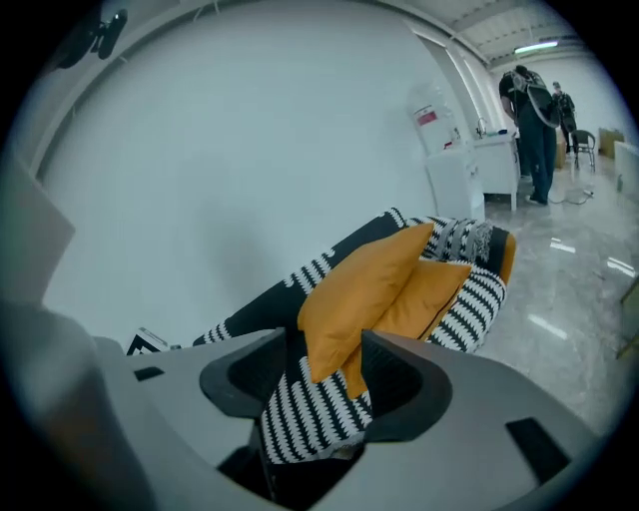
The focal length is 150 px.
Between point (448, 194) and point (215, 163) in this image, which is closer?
point (215, 163)

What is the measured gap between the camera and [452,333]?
1.187 feet

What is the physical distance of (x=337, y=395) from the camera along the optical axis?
411 mm

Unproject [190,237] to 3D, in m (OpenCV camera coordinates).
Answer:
(-0.641, -0.094, 0.595)

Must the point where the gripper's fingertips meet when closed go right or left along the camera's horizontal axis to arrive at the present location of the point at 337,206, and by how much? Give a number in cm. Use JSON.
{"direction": "right", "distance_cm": 9.5}

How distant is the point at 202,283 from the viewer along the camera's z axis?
660 mm

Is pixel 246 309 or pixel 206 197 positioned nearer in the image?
pixel 206 197

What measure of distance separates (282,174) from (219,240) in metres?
0.440

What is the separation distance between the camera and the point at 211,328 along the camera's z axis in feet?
2.326

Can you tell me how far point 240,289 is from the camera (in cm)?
72.9

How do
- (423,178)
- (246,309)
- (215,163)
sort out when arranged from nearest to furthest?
(215,163) → (246,309) → (423,178)

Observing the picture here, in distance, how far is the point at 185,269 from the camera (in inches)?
24.29

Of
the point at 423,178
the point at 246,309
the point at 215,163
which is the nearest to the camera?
the point at 215,163

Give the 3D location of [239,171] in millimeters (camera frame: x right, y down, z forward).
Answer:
(-385, -399, 599)

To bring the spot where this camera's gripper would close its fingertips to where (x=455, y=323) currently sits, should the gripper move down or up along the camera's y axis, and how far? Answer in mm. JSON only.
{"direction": "down", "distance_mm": 170}

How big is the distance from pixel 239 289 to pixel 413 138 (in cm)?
148.8

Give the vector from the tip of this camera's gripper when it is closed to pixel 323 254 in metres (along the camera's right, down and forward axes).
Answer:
(0.020, -0.065, 0.679)

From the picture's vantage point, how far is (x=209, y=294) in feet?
2.240

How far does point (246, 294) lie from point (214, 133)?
842 mm

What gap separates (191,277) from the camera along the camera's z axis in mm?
635

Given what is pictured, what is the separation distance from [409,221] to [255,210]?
0.826 meters

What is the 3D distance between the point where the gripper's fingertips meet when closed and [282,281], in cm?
69.0

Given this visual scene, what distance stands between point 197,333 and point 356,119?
1578 mm

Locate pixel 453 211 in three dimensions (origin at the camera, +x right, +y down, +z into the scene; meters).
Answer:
(0.947, -0.324, 0.849)

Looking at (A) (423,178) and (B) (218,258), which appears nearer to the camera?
(B) (218,258)

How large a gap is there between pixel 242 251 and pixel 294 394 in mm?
682

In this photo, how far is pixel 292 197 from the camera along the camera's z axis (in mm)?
699
